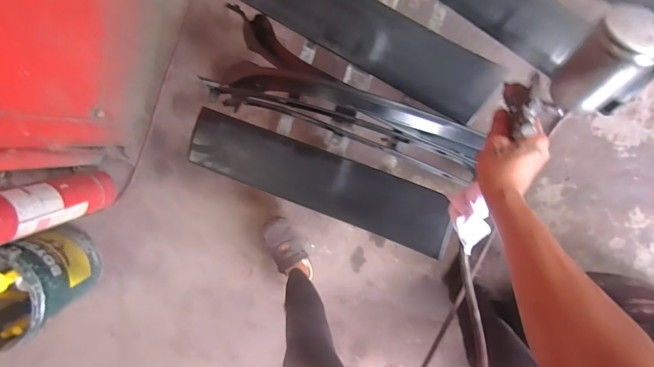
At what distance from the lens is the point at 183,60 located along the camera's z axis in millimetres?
1082

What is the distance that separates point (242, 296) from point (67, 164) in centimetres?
68.5

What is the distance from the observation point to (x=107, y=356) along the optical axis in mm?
1227

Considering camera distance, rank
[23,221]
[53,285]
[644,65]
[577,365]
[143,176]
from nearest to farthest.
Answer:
[577,365] < [644,65] < [23,221] < [53,285] < [143,176]

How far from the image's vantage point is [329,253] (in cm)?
113.5

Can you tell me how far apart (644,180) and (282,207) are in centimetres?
111.5

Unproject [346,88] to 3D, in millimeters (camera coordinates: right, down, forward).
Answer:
(40, -198, 711)

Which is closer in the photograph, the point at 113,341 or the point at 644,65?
the point at 644,65

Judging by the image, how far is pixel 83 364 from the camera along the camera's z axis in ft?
4.00

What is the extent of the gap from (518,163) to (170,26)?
1.13 m

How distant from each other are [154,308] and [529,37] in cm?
135.6

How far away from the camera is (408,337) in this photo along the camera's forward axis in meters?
1.14

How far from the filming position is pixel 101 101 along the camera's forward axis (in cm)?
95.5

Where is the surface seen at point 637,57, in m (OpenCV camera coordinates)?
(0.341, -0.139, 0.374)

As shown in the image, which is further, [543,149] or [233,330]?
[233,330]

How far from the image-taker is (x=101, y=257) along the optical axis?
3.798 ft

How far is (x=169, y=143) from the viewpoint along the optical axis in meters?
1.13

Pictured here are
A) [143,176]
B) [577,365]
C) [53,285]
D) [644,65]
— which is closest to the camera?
[577,365]

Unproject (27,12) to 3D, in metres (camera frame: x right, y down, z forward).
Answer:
(-0.644, -0.368, 0.731)

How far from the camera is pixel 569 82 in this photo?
0.43 m

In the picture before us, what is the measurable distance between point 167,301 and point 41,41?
862 millimetres

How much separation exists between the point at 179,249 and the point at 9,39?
725 mm
